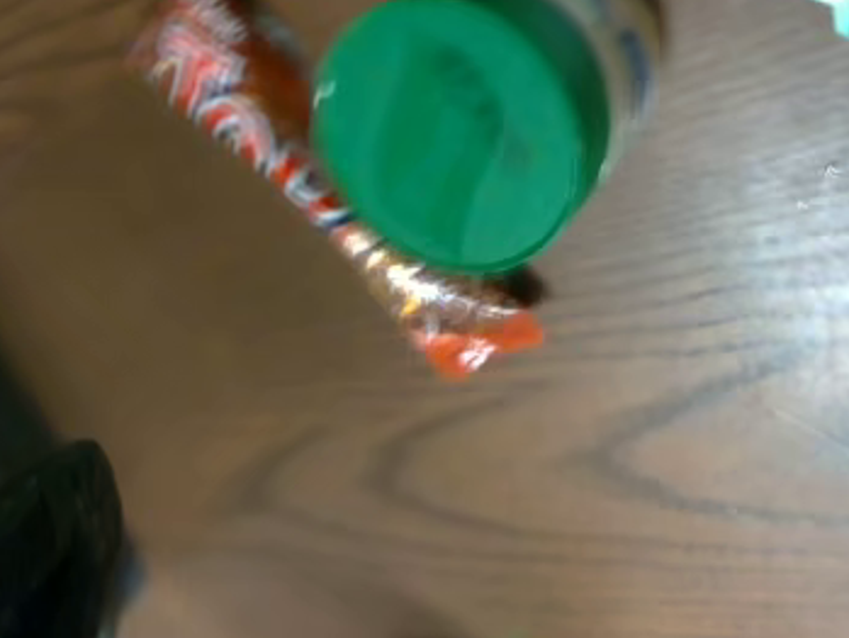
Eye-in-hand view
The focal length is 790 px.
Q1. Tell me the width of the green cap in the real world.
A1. roughly 6.7 centimeters

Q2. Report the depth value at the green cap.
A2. I'd estimate 16.9 centimeters.

